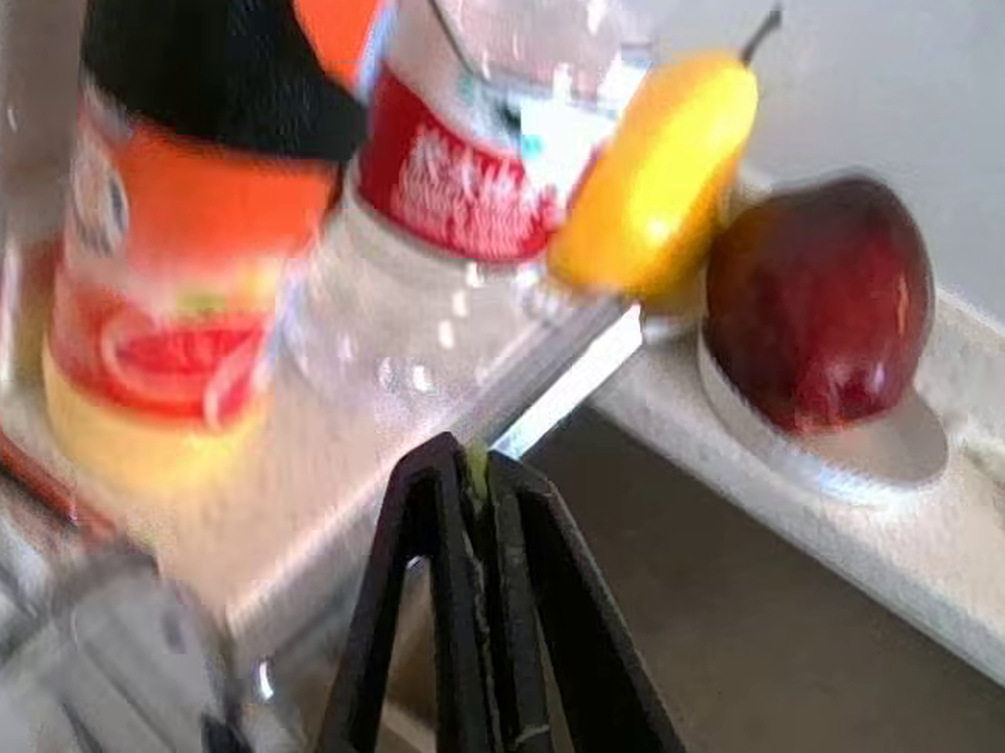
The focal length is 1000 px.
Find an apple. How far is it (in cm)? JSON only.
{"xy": [817, 275], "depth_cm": 35.1}
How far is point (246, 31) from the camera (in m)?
0.176
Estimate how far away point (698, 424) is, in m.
0.375
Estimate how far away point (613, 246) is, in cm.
38.0
